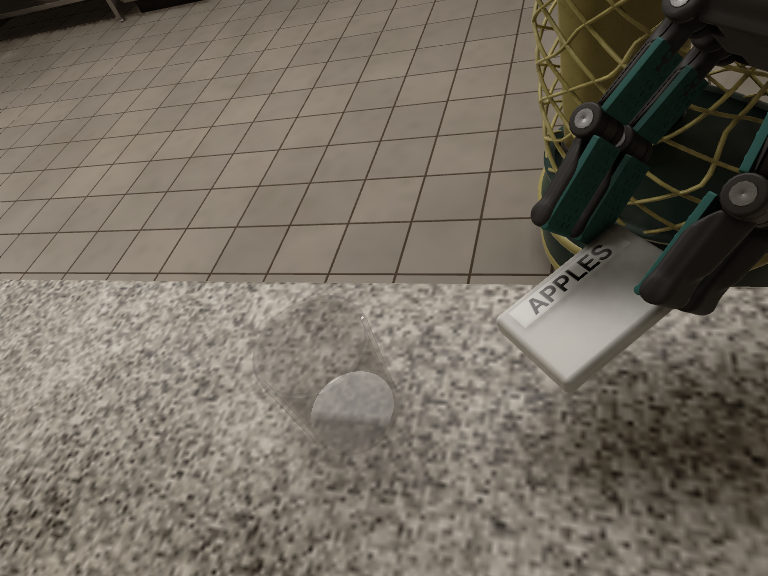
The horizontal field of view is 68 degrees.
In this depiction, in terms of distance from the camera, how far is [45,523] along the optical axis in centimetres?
34.4

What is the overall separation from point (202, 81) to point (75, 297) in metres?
2.465

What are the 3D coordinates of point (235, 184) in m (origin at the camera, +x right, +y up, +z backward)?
(-0.526, 0.367, -2.020)

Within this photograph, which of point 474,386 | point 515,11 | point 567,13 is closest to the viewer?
point 474,386

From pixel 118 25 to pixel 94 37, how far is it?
0.164 m

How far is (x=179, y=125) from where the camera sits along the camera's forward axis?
2.440 m

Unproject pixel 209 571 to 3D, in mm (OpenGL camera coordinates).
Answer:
(-91, -147, -296)

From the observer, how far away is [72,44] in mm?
3578

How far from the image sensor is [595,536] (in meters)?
0.258

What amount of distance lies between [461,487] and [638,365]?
0.115 m

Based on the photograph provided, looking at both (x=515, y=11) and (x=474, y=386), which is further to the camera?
(x=515, y=11)

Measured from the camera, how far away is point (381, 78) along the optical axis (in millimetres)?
2223

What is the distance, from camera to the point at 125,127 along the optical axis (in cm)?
257.6

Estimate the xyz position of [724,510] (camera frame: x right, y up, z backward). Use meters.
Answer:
(0.149, -0.098, -0.250)

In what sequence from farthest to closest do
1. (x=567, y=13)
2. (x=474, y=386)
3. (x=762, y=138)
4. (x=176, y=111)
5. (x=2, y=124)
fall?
1. (x=2, y=124)
2. (x=176, y=111)
3. (x=567, y=13)
4. (x=474, y=386)
5. (x=762, y=138)

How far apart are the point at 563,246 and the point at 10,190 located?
2388mm

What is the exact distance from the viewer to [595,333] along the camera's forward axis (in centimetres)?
25.3

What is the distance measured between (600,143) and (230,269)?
1.578 metres

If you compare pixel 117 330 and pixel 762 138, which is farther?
pixel 117 330

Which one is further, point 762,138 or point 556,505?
point 556,505

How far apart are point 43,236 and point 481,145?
5.420 ft

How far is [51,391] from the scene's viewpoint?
1.367ft

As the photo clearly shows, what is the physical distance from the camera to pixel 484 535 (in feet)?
0.889
